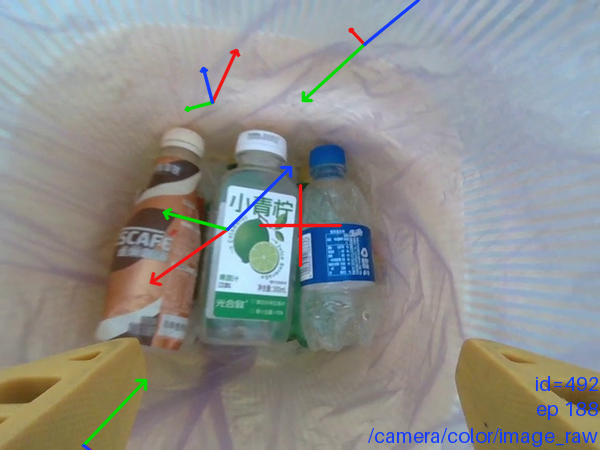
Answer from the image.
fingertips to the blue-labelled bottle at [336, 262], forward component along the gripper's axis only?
Roughly 0.150 m.
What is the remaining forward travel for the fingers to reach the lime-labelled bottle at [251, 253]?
0.157 m ahead.
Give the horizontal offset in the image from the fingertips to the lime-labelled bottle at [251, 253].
It comes to 0.036 m left.
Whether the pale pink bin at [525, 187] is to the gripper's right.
yes
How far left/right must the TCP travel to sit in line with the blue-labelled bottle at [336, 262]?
Best guess: 0.024 m right.
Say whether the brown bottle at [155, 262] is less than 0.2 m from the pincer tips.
yes
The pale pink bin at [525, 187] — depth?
Roughly 0.153 m.
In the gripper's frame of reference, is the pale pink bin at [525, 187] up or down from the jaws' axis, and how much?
Around 0.017 m up, I think.
